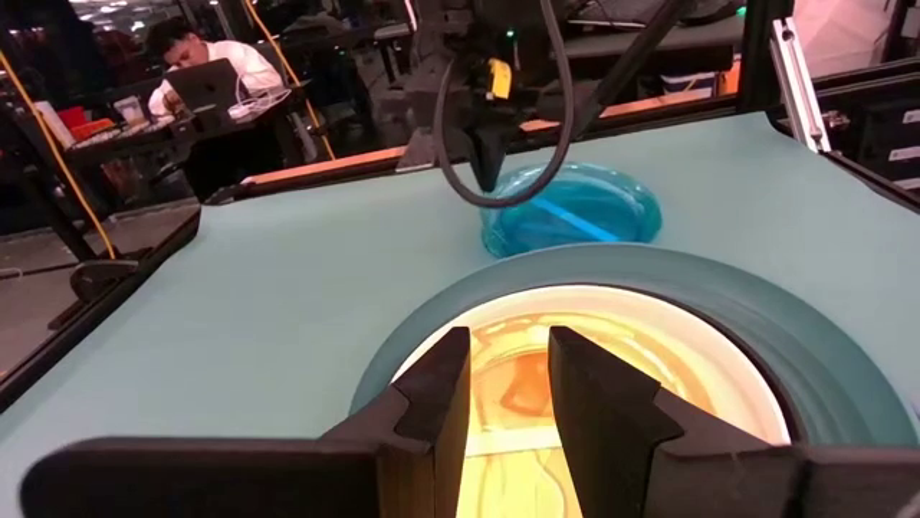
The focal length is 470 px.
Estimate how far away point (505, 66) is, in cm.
32.2
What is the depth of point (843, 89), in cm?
53.6
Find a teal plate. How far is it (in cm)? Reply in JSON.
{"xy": [851, 410], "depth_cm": 20.9}
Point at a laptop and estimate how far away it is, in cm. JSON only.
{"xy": [206, 84], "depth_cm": 205.1}
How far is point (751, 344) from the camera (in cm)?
23.9
